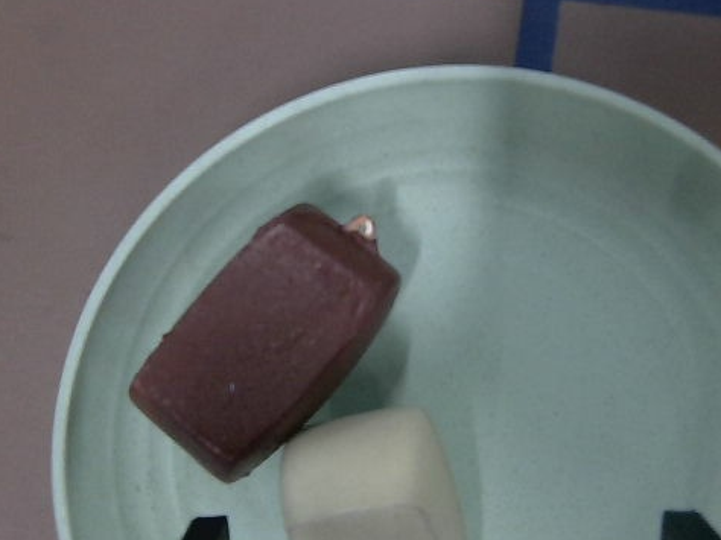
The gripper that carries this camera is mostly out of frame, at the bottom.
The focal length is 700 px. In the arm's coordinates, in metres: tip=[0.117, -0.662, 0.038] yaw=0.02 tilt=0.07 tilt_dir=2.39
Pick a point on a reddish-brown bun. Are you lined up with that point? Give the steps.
Reddish-brown bun: at (268, 344)
Going straight down, the gripper lands at: (440, 530)
Error right in the image ~ -0.036 m
Error up in the image ~ 0.045 m
Image right, in the arm's axes = (cos(yaw), sin(yaw)) = (cos(0.02), sin(0.02)) = (1.000, 0.020)
Image up, in the arm's axes = (-sin(yaw), cos(yaw)) = (-0.020, 1.000)
Move = error right * image right + error up * image up = -0.036 * (1.000, 0.020) + 0.045 * (-0.020, 1.000) = (-0.037, 0.044) m
Goal = tip + move = (0.117, -0.662) + (-0.037, 0.044) = (0.080, -0.618) m
Distance to move = sqrt((-0.037)**2 + 0.044**2) = 0.057 m
Lined up (within 0.02 m)? 0.057 >= 0.02, so no
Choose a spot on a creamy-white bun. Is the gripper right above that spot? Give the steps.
Creamy-white bun: at (374, 517)
Going straight down, the gripper lands at: (440, 530)
Error right in the image ~ -0.014 m
Error up in the image ~ 0.009 m
Image right, in the arm's axes = (cos(yaw), sin(yaw)) = (cos(0.02), sin(0.02)) = (1.000, 0.020)
Image up, in the arm's axes = (-sin(yaw), cos(yaw)) = (-0.020, 1.000)
Move = error right * image right + error up * image up = -0.014 * (1.000, 0.020) + 0.009 * (-0.020, 1.000) = (-0.014, 0.009) m
Goal = tip + move = (0.117, -0.662) + (-0.014, 0.009) = (0.103, -0.653) m
Distance to move = sqrt((-0.014)**2 + 0.009**2) = 0.017 m
Lined up (within 0.02 m)? 0.017 < 0.02, so yes
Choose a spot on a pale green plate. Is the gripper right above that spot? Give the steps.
Pale green plate: at (609, 259)
Going straight down, the gripper lands at: (440, 530)
Error right in the image ~ 0.045 m
Error up in the image ~ 0.061 m
Image right, in the arm's axes = (cos(yaw), sin(yaw)) = (cos(0.02), sin(0.02)) = (1.000, 0.020)
Image up, in the arm's axes = (-sin(yaw), cos(yaw)) = (-0.020, 1.000)
Move = error right * image right + error up * image up = 0.045 * (1.000, 0.020) + 0.061 * (-0.020, 1.000) = (0.044, 0.062) m
Goal = tip + move = (0.117, -0.662) + (0.044, 0.062) = (0.161, -0.600) m
Distance to move = sqrt(0.044**2 + 0.062**2) = 0.076 m
Lined up (within 0.02 m)? 0.076 >= 0.02, so no
